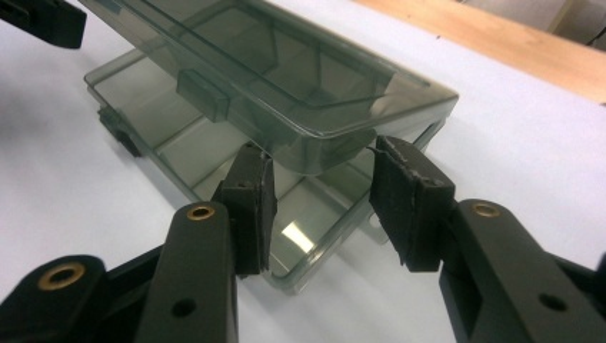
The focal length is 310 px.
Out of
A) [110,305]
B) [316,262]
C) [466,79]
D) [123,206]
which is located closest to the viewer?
[110,305]

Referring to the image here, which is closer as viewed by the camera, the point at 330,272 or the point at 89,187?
the point at 330,272

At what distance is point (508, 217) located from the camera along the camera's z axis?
71mm

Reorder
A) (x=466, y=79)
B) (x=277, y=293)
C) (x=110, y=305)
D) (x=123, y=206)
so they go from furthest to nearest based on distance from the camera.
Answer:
(x=466, y=79) > (x=123, y=206) > (x=277, y=293) > (x=110, y=305)

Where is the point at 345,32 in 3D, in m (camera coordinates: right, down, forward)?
(0.040, -0.129, 0.288)

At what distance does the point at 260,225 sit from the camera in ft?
0.261

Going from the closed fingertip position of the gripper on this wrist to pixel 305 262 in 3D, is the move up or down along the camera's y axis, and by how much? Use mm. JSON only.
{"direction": "down", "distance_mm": 31}

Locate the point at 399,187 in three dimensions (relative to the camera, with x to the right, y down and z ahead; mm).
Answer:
(27, 5, 85)

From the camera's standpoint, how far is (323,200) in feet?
0.623

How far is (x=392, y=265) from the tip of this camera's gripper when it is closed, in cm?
8.0

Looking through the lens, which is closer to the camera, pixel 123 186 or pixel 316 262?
pixel 316 262

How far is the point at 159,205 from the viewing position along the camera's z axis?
7.73 inches

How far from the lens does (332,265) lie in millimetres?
169

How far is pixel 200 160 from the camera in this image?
0.681 feet

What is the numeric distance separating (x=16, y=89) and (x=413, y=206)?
1.138 feet

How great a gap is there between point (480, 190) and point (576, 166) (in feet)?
0.213

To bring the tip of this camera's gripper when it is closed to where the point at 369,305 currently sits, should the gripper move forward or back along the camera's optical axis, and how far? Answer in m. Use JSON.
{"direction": "forward", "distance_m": 0.044}

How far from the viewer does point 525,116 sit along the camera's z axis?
8.59 inches

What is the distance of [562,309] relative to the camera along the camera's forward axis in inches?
1.96

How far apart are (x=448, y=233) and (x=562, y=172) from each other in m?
0.172

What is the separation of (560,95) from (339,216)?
7.59 inches

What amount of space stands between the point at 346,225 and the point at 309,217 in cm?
5.0

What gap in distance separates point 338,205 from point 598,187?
0.509 ft

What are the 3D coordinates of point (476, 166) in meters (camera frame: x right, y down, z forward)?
(0.112, -0.003, 0.199)

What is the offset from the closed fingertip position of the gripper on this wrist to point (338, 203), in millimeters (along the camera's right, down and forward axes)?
(13, 13, 76)

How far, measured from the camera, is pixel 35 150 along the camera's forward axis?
229 millimetres
